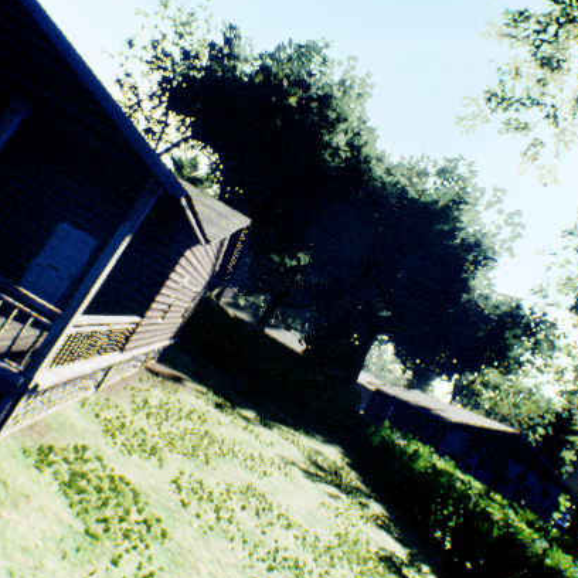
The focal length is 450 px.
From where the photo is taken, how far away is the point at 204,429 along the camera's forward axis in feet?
45.6

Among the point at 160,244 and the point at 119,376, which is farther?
the point at 119,376

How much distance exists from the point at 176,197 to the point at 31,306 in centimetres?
702

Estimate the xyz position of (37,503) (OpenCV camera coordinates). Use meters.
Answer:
(-3.25, 2.73, 6.11)

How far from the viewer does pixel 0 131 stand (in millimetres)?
6767

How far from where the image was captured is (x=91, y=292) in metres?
6.80

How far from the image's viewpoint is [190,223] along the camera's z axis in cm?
822

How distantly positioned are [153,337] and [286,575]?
8.72 metres

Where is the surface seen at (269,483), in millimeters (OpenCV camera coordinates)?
(-524, 5075, 12608)

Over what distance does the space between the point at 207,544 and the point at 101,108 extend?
23.6 ft

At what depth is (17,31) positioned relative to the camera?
6.87 m

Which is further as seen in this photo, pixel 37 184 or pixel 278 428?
pixel 278 428

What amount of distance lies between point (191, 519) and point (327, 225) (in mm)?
33663

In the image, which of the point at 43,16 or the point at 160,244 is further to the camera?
the point at 160,244

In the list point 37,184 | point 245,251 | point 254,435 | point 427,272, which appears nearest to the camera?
point 37,184

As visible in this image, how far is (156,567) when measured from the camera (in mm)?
6345

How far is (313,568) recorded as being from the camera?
30.1 feet

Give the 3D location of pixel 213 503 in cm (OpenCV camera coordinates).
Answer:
(-149, 412, 929)

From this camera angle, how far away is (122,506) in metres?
7.22

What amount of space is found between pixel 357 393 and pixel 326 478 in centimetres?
1387

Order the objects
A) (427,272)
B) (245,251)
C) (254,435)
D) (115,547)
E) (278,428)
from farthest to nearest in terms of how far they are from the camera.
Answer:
(245,251)
(427,272)
(278,428)
(254,435)
(115,547)

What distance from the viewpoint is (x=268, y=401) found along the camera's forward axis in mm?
27560

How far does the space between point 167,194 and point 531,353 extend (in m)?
36.8
